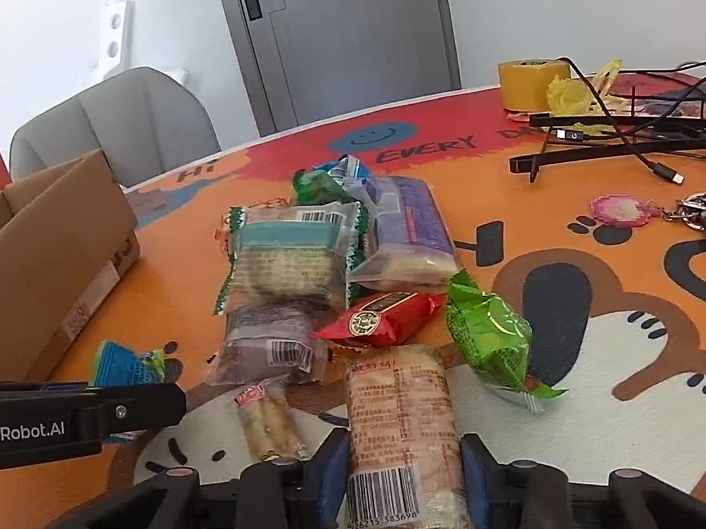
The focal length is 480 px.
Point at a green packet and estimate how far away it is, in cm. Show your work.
Pixel: (492, 335)
Endpoints: (448, 285), (543, 397)
Size in pixels = sqrt((543 - 448)^2 + (397 - 285)^2) = 147 px
Actual size: about 5.8 cm
Depth = focal length * actual size / size in pixels = 480 * 5.8 / 147 = 18.9 cm
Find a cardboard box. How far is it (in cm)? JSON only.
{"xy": [4, 294], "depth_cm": 21.3}
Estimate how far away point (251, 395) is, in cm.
18.6
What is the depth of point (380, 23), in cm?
166.5
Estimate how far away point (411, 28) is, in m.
1.703
